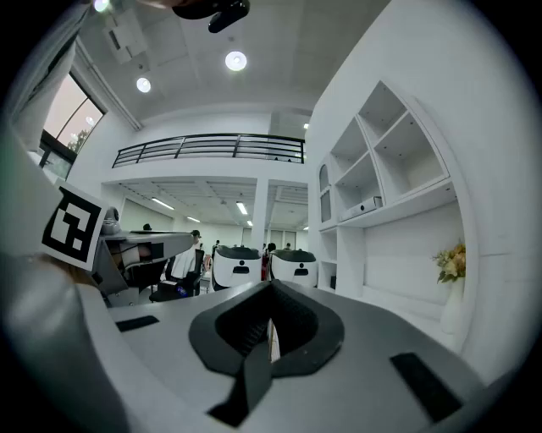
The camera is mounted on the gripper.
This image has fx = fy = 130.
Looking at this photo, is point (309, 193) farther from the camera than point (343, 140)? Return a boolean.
True
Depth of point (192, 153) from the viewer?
~2.62 metres
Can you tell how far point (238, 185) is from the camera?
~3.18 metres
